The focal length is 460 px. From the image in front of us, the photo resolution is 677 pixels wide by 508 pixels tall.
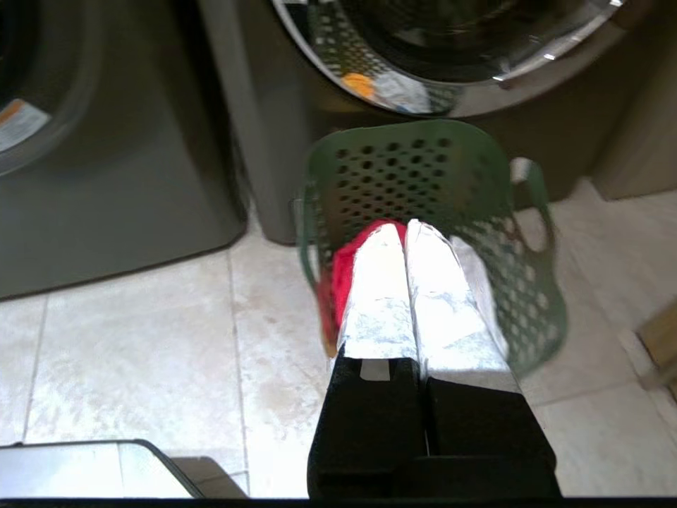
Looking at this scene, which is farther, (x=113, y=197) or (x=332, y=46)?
(x=113, y=197)

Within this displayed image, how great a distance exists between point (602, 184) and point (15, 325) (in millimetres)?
1173

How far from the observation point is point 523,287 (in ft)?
1.85

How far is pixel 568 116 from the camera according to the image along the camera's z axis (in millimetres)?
722

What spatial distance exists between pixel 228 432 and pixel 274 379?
0.344 feet

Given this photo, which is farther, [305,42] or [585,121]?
[585,121]

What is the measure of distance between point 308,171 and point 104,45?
27.1 centimetres

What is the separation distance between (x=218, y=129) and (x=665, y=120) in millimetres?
760

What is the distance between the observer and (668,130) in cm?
77.7

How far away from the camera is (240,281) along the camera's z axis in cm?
86.9

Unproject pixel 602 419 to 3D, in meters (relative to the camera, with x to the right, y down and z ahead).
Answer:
(0.425, 0.266, 0.706)

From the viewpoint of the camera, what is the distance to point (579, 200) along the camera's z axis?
37.36 inches

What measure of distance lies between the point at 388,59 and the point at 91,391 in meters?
0.69

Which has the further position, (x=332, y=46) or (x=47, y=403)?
(x=47, y=403)

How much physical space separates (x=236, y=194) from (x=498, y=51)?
1.610ft

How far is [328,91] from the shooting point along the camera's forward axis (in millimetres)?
607

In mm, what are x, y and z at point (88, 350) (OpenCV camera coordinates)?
(-428, 165, 804)

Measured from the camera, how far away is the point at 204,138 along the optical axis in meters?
0.69

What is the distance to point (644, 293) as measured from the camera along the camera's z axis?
0.83m

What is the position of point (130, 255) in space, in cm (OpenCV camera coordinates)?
(-36.9, 0.3, 83.3)

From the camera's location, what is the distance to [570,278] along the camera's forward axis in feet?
2.79
